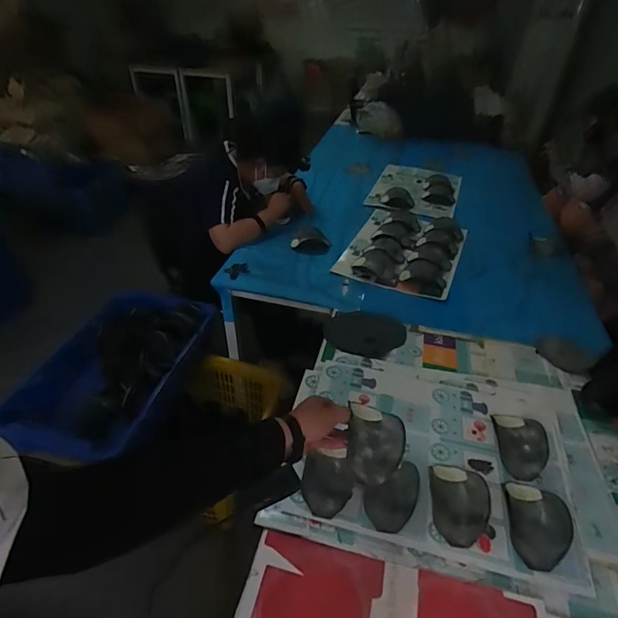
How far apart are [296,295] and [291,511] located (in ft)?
2.325

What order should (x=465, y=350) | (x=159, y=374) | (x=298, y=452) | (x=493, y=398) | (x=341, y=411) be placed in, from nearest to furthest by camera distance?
(x=298, y=452) < (x=341, y=411) < (x=493, y=398) < (x=465, y=350) < (x=159, y=374)

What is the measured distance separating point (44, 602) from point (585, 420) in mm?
1094

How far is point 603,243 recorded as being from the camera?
1494mm

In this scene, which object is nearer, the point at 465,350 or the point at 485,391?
the point at 485,391

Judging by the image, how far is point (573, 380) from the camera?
103.5cm

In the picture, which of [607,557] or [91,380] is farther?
[91,380]

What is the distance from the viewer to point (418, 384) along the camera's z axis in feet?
3.257

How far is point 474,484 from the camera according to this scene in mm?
778

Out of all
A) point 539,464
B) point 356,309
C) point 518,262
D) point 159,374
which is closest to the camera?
point 539,464

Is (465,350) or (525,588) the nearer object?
(525,588)

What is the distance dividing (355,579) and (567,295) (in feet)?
4.464

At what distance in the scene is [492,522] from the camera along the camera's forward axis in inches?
29.11

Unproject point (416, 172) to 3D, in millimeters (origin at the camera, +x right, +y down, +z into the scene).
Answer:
(614, -783, 2261)

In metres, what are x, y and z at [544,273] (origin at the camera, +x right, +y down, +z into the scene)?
(0.938, -0.140, 1.572)

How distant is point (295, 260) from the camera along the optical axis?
144.4 cm

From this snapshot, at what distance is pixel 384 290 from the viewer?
129.8 centimetres

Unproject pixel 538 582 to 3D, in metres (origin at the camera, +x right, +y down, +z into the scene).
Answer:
(0.385, 0.458, 0.665)

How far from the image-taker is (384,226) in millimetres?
1637

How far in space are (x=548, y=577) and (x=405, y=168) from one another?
79.95 inches

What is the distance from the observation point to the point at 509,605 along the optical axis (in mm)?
639

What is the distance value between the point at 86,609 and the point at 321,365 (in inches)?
25.72

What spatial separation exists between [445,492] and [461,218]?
4.356 ft
